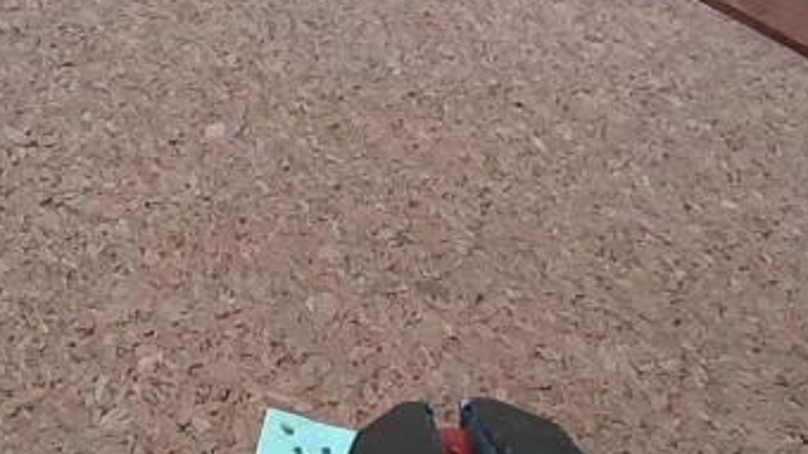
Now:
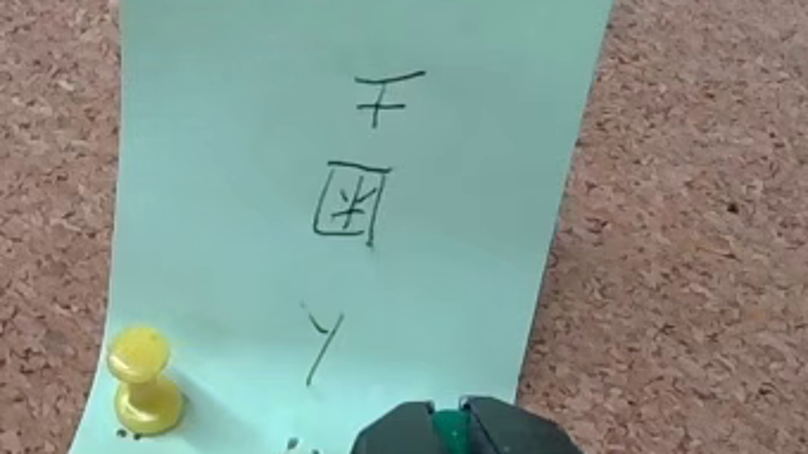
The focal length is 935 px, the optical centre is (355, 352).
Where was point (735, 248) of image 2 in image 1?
out of view
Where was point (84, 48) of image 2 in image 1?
[105, 441]
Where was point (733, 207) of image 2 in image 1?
out of view
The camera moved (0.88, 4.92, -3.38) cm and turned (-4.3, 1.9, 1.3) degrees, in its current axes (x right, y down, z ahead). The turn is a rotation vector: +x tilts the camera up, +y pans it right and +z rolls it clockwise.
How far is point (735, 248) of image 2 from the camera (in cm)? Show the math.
Same point in image 1: out of view, so can't triangulate
Depth by eye ≈ 13.4 cm
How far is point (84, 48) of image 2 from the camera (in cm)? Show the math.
Same point in image 1: (105, 441)
Lens distortion: small
Corrected for the turn = (105, 441) rotated by (4.3, -1.9, -1.3) degrees = (74, 377)
Shift in y = 377 - 48 = 329 px
Pixels from centre = 377 - 352 = 25 px
Depth = (focal length × move down - pixels from centre × move ahead) / shift = (935 × 4.92 - 25 × (-3.38)) / 329 = (4600.2 - (-84.5)) / 329 = 4684.7 / 329 = 14.2 cm
